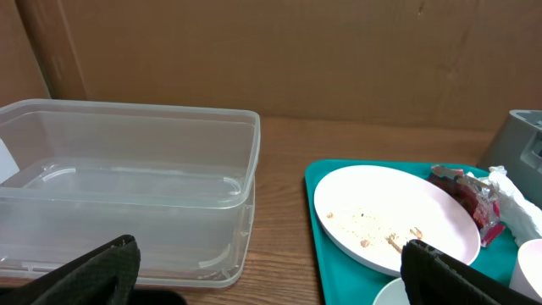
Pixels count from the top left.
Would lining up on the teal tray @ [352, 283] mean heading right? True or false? True
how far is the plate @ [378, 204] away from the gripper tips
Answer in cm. Approximately 30.5 cm
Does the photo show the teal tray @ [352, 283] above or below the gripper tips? Below
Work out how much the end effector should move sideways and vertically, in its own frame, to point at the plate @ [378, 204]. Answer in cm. Right: 14.1 cm; down: 14.8 cm
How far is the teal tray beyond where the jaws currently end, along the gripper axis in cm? Approximately 11.4 cm
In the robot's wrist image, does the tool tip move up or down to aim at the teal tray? Down
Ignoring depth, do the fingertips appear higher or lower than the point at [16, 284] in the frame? Higher
